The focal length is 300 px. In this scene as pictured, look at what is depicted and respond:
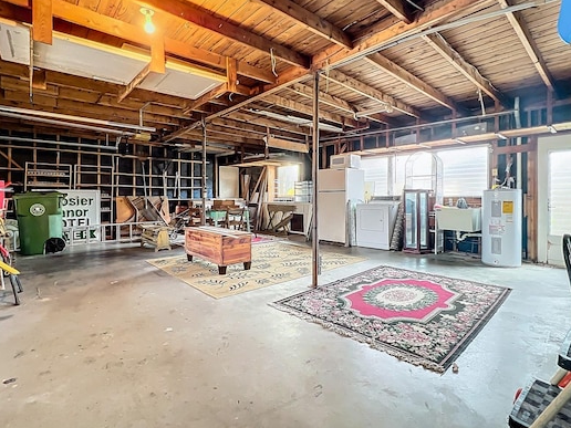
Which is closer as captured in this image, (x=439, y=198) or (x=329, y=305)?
(x=329, y=305)

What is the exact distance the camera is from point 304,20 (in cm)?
277

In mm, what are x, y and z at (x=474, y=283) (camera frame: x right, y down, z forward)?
(2555, 935, 4186)

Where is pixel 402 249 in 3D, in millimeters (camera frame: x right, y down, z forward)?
(2569, 766, 6751)

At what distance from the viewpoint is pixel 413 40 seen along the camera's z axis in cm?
345

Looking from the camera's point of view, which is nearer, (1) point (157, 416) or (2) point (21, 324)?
(1) point (157, 416)

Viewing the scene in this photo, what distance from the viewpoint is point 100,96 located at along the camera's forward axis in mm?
5049

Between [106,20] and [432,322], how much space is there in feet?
13.5

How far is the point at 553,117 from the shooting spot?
516cm

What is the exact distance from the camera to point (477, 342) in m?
2.57

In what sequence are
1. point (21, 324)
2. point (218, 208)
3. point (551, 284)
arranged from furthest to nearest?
point (218, 208), point (551, 284), point (21, 324)

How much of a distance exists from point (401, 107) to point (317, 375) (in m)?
5.36

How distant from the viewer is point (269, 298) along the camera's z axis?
3612 mm

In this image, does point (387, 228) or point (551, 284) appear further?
point (387, 228)

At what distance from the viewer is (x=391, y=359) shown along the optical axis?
231cm

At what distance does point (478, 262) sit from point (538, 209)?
1.44 meters

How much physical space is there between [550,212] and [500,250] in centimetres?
117

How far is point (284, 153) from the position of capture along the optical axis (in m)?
9.65

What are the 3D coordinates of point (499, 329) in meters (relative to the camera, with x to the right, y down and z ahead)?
(1.93, 1.03, 2.81)

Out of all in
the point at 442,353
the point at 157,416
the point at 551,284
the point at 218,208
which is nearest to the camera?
the point at 157,416

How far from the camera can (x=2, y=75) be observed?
13.6ft

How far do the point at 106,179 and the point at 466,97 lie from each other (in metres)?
9.19

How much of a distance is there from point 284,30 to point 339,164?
185 inches
